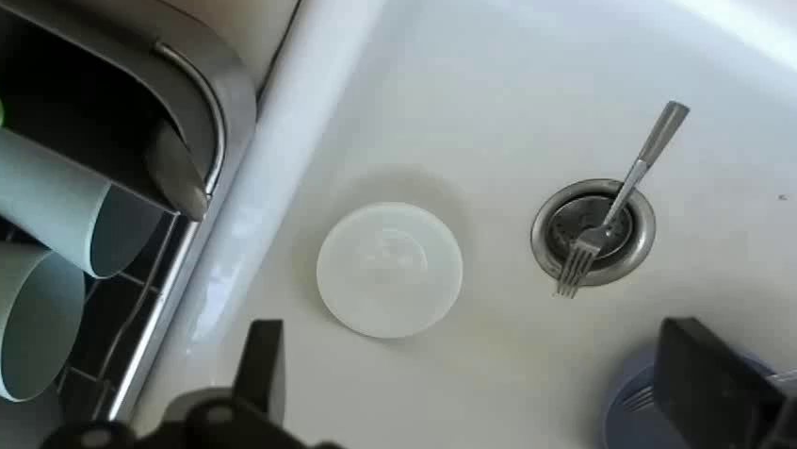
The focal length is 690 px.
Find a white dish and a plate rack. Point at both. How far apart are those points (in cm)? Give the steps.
White dish: at (389, 270), depth ≈ 65.4 cm
Plate rack: at (140, 24), depth ≈ 32.3 cm
Gap across the image ≈ 18.2 cm
Depth gap = 65.4 − 32.3 = 33.1 cm
Straight-line distance = √(gap across the image² + depth gap²) = √(18.2² + 33.1²) = 37.8 cm
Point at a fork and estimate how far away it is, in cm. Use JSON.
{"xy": [620, 195], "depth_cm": 64.0}
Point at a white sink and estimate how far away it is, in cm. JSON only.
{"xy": [487, 140], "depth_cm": 62.7}
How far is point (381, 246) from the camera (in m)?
0.64
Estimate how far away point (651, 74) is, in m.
0.59
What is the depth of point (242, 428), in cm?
11.1
